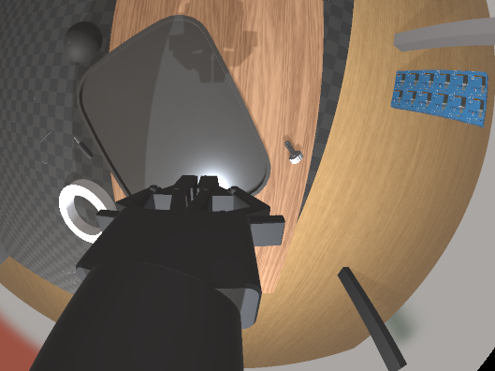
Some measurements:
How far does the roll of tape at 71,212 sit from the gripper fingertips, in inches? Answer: 11.5
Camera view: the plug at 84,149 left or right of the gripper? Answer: left
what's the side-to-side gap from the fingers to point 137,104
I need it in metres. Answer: 0.097 left
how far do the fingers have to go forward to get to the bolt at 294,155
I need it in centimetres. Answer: 11.7
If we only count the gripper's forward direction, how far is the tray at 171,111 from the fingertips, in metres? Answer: 0.121
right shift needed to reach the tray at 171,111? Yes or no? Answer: no
